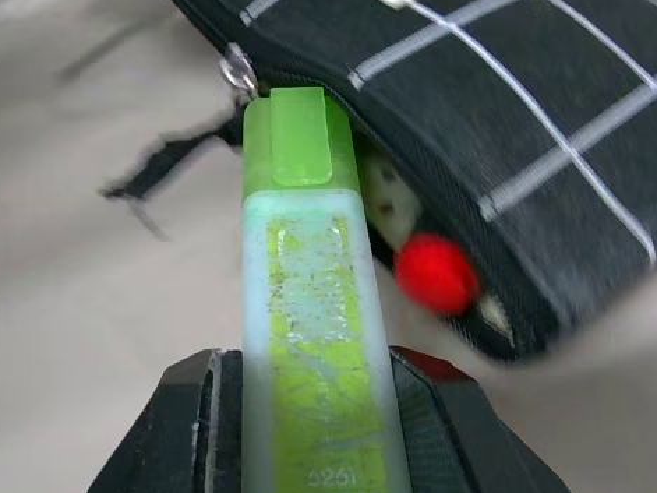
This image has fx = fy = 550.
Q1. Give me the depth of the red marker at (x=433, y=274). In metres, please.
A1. 0.118 m.

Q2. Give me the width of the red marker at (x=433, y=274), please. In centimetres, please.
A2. 1.9 cm.

